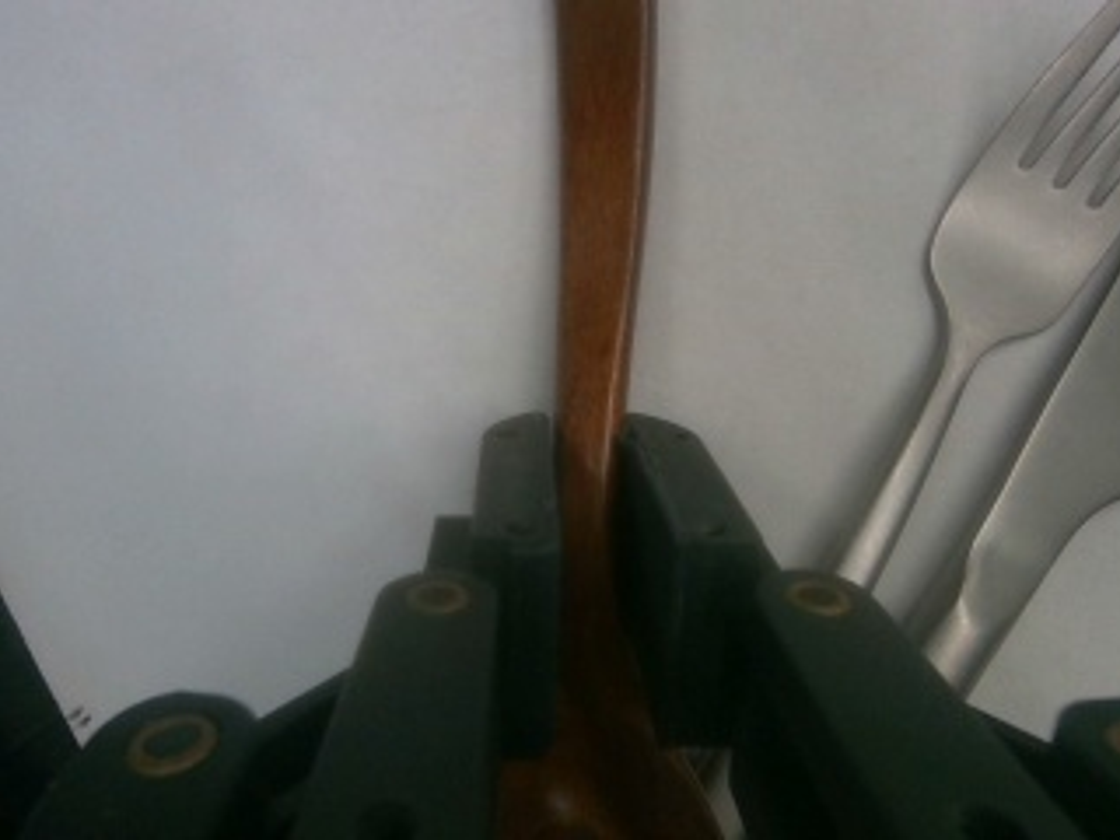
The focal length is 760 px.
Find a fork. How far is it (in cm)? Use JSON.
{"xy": [1051, 197], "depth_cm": 11.8}
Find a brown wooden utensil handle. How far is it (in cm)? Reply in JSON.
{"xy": [614, 789], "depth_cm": 8.7}
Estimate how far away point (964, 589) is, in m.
0.107
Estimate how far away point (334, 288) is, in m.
0.117
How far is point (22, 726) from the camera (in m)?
0.109
